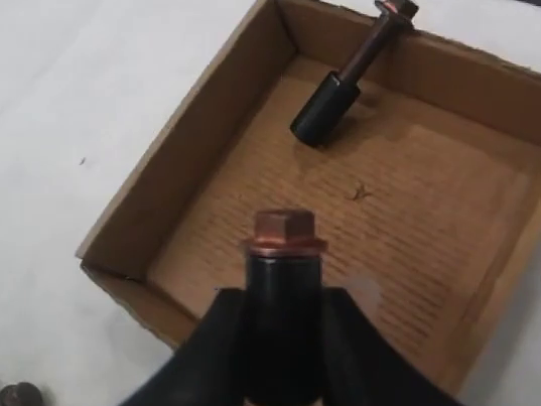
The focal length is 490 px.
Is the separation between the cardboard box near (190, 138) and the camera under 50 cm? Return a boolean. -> true
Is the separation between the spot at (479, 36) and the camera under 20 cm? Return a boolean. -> false
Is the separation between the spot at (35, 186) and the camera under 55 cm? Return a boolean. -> true
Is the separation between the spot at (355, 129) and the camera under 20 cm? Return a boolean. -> false
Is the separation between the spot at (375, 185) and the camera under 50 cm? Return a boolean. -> true
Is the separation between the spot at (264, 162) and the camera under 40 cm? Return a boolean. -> true
